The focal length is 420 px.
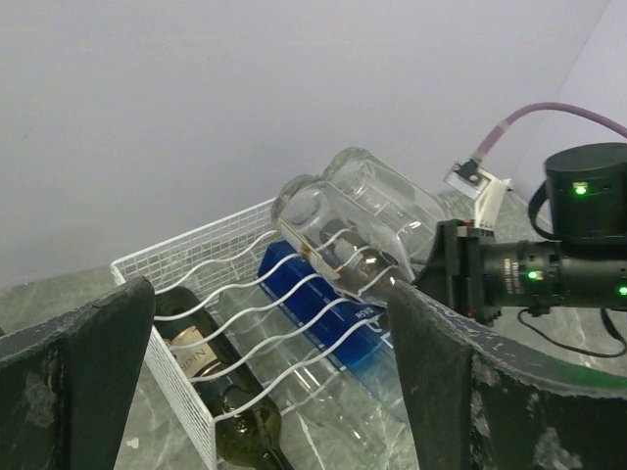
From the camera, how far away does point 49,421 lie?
0.08 meters

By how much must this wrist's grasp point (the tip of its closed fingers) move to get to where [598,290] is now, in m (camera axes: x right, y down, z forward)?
(0.229, 0.023, 0.180)

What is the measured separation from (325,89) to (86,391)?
1.821 feet

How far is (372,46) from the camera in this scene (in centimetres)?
58.1

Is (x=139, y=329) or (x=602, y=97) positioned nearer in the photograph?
(x=139, y=329)

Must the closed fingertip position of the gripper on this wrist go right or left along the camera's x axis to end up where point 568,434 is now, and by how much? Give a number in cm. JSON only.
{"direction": "right", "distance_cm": 4.9}

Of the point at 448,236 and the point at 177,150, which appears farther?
the point at 177,150

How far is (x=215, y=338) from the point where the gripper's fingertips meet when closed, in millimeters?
334

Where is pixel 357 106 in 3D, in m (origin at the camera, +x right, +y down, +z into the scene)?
(0.064, -0.191, 0.634)

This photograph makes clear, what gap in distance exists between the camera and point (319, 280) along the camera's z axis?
21.15 inches

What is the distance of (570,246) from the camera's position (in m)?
0.34

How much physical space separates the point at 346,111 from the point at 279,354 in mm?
361

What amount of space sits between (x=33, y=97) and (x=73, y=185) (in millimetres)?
118

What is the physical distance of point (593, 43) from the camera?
0.75 meters

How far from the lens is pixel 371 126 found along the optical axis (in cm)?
67.3

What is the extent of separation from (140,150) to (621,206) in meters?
0.49

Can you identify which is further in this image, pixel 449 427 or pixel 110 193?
pixel 110 193

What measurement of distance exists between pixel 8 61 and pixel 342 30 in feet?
1.25

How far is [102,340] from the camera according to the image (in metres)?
0.10

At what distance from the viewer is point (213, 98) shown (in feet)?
1.73

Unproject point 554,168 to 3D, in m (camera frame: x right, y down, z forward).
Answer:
(0.175, -0.048, 0.319)

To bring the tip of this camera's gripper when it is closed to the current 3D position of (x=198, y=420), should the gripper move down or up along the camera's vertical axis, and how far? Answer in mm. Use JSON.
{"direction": "down", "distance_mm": 143}

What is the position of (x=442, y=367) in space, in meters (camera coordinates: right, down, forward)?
(0.030, 0.031, 0.100)

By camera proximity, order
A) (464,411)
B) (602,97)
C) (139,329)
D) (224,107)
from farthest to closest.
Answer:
(602,97), (224,107), (139,329), (464,411)

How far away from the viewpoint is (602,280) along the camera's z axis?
0.33 m

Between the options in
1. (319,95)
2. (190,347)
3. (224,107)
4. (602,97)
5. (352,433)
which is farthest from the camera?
(602,97)

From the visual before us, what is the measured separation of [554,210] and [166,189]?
462 millimetres
